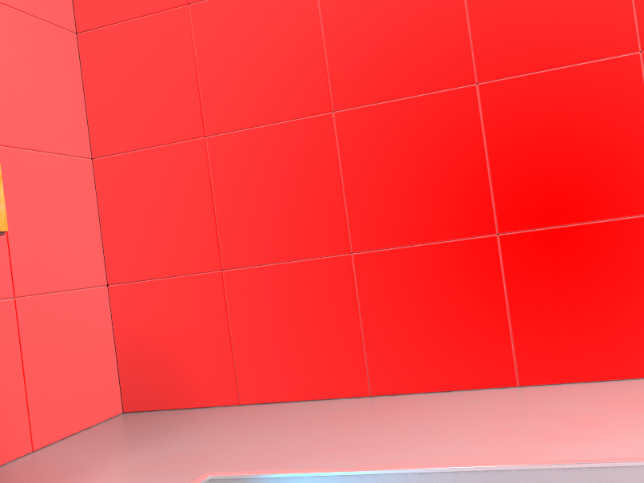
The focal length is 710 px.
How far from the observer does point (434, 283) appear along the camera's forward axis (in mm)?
2372

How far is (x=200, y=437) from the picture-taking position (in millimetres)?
2195

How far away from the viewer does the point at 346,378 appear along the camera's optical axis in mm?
2476

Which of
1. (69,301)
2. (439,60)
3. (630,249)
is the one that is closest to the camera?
(630,249)

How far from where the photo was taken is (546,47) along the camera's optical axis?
225 cm

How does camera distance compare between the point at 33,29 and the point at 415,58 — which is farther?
the point at 33,29

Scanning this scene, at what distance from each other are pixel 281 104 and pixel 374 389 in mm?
1053

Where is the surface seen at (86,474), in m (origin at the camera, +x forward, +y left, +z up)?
(1.93, 0.64, -0.63)

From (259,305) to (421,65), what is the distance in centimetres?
102

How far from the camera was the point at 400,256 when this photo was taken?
241 cm

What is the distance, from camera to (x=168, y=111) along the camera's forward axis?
8.77 ft

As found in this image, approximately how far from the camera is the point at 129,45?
2722 millimetres

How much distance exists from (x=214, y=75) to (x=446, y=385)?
54.5 inches

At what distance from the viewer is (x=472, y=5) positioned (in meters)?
2.31

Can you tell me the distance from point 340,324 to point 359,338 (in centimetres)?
8

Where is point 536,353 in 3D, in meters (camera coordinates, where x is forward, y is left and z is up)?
(2.27, -0.69, -0.36)

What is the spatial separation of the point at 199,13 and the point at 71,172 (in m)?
0.76

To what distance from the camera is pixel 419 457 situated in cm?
168

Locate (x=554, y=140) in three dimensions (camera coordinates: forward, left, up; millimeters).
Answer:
(2245, -739, 320)

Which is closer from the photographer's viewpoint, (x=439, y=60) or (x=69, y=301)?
(x=439, y=60)

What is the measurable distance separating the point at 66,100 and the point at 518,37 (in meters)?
1.66

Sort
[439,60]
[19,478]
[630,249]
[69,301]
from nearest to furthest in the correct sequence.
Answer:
[19,478] < [630,249] < [439,60] < [69,301]

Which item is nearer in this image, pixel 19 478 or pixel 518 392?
pixel 19 478
